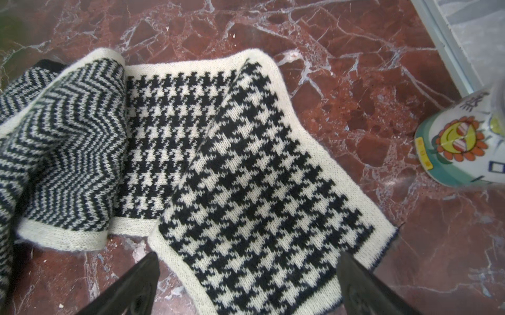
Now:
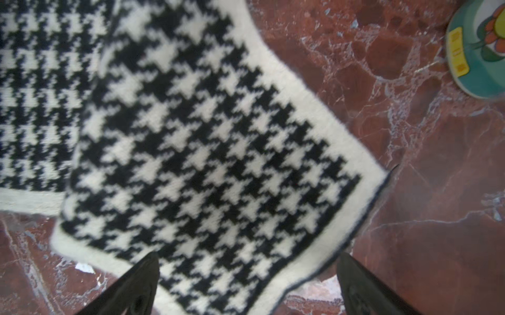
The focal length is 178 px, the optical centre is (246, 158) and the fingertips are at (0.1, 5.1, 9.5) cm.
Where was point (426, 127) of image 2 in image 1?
[408, 205]
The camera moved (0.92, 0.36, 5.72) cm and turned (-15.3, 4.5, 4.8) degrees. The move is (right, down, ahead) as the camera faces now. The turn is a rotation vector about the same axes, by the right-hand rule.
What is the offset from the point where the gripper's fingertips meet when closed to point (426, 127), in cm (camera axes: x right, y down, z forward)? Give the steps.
In image 1: (408, 205)
Lens distortion: small
With the camera's turn undone = (408, 205) rotated by (15.3, -4.5, -4.8) degrees = (382, 143)
Disparity in x = 382 − 426 = -44 px
Pixels from centre = 382 − 246 = 136 px
Depth = (focal length × move right − pixels from centre × move ahead) / disparity = (178 × 0.92 − 136 × 5.72) / (-44) = (163.76 − 777.92) / (-44) = -614.16 / (-44) = 14.0 cm
Right of the camera ≈ 14.3 cm
Down from the camera ≈ -2.3 cm
Offset = (right, down, depth) − fingertips = (14.3, -2.3, 14.0) − (0.1, 5.1, 9.5) = (14.2, -7.4, 4.5) cm
Between the fingers? no
